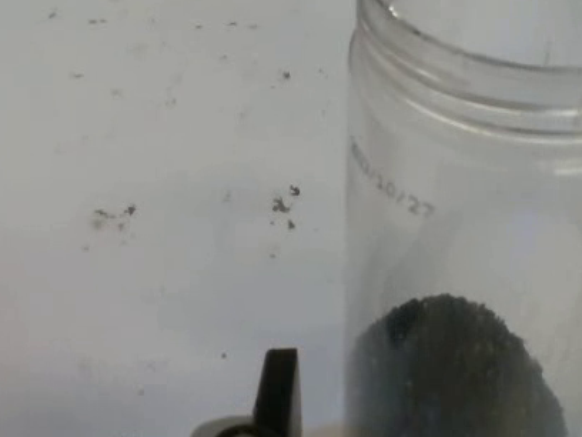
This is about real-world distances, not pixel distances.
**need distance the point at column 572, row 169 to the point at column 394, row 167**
0.030 metres

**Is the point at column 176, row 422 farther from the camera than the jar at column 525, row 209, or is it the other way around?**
The point at column 176, row 422

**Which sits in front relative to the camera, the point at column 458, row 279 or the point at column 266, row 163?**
The point at column 458, row 279

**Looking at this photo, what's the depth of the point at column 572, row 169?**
0.139 metres

